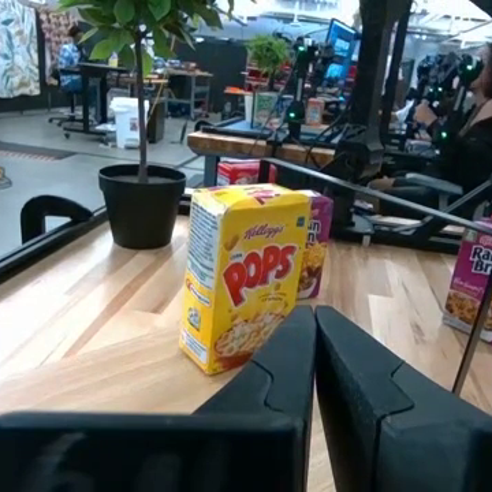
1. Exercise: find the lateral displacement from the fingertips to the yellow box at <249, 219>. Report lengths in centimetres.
2.9 cm left
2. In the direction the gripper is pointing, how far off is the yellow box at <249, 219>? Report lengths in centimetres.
18.1 cm
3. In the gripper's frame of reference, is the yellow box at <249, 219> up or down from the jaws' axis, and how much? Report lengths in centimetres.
2.4 cm down
